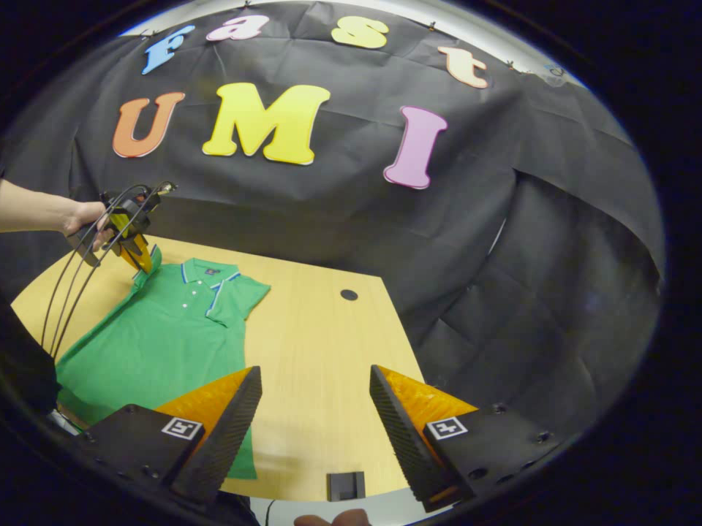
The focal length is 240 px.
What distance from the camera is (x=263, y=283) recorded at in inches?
24.08

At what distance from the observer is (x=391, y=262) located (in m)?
0.81

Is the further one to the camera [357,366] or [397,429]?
[357,366]

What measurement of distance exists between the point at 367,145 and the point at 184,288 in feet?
2.17

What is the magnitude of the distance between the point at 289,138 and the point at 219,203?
0.32 metres

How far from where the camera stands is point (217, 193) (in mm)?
606

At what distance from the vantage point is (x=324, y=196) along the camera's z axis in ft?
2.17

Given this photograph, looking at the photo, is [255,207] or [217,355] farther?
[255,207]

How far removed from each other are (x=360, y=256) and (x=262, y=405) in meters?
0.60

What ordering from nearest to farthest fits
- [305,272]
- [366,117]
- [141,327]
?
1. [141,327]
2. [366,117]
3. [305,272]

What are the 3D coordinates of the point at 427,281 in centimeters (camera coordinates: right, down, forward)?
(29.6, 7.8, 86.2)

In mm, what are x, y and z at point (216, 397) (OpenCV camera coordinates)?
(-66, 80, 87)

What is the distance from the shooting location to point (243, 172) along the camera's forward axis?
0.59 metres

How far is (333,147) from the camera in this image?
58.6 centimetres

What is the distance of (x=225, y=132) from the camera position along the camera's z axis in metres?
0.51

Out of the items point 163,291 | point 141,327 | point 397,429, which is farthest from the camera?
point 163,291

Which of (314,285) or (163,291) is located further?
(314,285)

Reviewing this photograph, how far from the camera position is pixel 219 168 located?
56.6 cm

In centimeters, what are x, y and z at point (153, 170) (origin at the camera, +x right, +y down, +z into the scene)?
(-63.5, -36.8, 50.8)

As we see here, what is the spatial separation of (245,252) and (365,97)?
27.43 inches

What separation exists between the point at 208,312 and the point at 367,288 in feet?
1.57

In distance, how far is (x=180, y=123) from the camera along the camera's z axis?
0.45 m

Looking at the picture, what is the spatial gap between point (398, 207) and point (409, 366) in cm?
51.1
